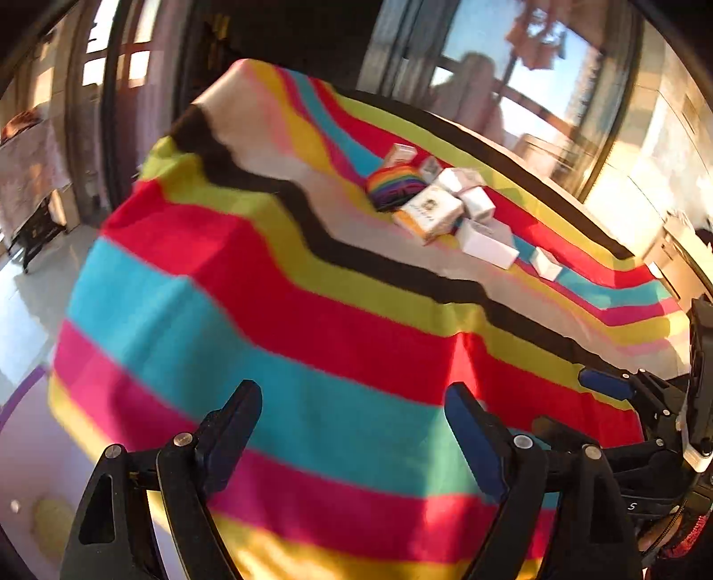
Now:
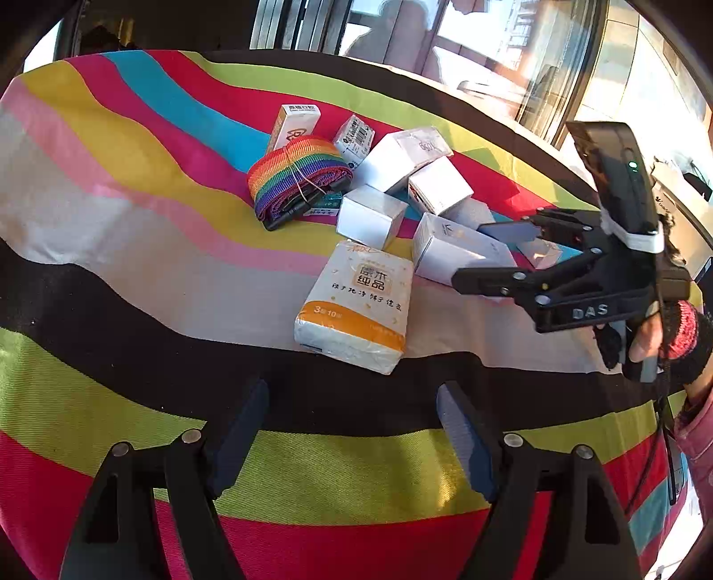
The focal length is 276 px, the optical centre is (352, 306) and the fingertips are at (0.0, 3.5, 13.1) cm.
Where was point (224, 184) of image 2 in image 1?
[351, 179]
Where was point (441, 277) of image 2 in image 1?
[473, 254]
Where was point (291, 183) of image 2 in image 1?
[395, 187]
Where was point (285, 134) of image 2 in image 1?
[394, 160]
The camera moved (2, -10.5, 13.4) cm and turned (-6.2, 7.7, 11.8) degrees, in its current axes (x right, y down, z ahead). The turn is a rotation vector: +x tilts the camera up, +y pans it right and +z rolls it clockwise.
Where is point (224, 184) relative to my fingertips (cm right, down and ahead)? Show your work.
Same point in image 1: (351, 179)
Lens distortion: too large to triangulate
Estimated depth ≈ 19.5 cm
Right of the camera ≈ -10.7 cm
Down from the camera ≈ -10.1 cm
Offset = (right, down, depth) − fingertips = (-10.7, -10.1, 19.5) − (0.0, 3.5, 13.1) = (-10.7, -13.6, 6.4) cm
Would closing now pinch that exact spot? no
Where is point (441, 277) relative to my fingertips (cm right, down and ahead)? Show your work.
Same point in image 1: (473, 254)
Lens distortion: too large to triangulate
Estimated depth ≈ 19.4 cm
Right of the camera ≈ 6.5 cm
Down from the camera ≈ -2.1 cm
Offset = (right, down, depth) − fingertips = (6.5, -2.1, 19.4) − (0.0, 3.5, 13.1) = (6.5, -5.6, 6.3) cm
Would closing now pinch that exact spot? no
